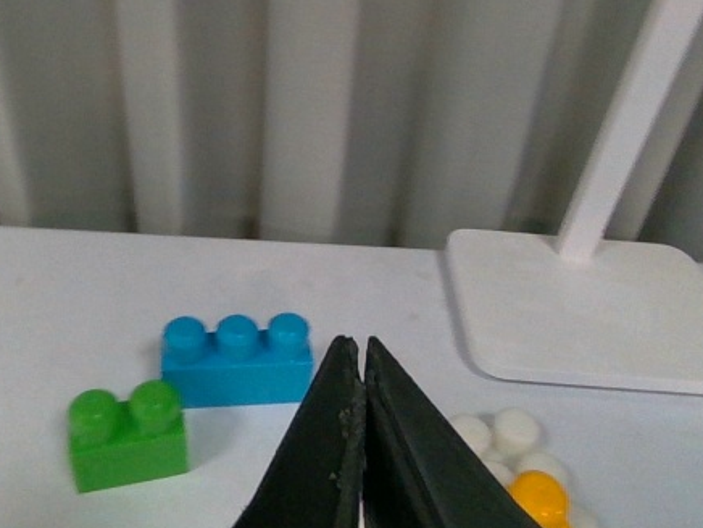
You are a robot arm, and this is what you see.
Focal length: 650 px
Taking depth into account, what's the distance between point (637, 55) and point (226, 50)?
About 12.7 in.
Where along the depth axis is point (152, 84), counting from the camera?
About 21.0 in.
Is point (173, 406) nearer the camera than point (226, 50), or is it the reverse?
Point (173, 406).
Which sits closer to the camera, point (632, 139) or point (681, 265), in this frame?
Point (632, 139).
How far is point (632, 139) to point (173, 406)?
About 15.1 in.
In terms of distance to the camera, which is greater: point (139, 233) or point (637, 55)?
Point (139, 233).
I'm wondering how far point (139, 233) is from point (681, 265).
About 19.9 in.
